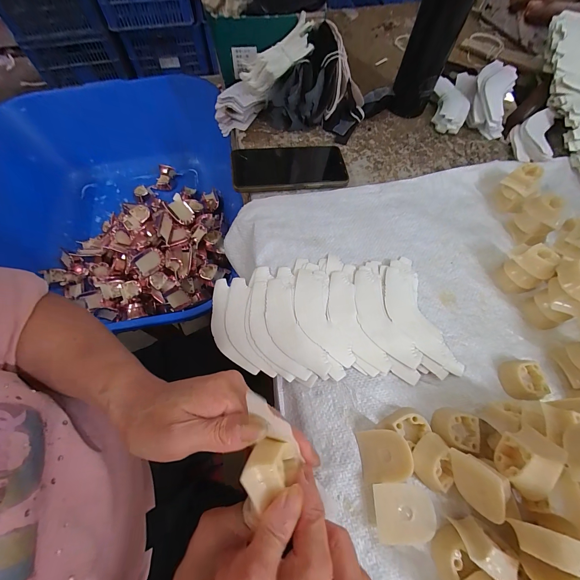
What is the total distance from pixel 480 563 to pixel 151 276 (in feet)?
1.703

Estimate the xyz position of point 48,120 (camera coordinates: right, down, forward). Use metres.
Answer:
(-0.566, -0.398, 0.645)

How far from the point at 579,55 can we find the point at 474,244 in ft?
1.336

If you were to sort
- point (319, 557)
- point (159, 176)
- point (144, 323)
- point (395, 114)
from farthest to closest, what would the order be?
point (159, 176) → point (395, 114) → point (144, 323) → point (319, 557)

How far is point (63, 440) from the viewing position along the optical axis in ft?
0.735

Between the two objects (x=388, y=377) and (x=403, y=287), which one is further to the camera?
(x=403, y=287)

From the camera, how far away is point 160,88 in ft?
2.115

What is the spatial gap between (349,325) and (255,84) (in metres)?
0.385

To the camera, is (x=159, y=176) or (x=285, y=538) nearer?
(x=285, y=538)

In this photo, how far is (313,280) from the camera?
317 millimetres

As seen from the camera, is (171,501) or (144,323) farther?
(144,323)

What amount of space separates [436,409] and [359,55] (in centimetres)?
70.8

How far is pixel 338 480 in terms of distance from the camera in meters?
0.243

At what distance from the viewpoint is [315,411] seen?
10.46 inches

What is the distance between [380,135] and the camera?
1.497 ft

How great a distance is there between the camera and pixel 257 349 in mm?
287

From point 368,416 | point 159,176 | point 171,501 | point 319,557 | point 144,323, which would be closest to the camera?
point 319,557

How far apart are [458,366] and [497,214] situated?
0.783 ft

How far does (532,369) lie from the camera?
0.920ft

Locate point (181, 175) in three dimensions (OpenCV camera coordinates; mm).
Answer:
(-283, -299, 719)

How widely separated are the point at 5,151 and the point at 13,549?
774 millimetres

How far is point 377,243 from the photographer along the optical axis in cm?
35.3

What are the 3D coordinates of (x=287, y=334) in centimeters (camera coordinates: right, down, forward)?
(-0.2, 4.7, 28.9)
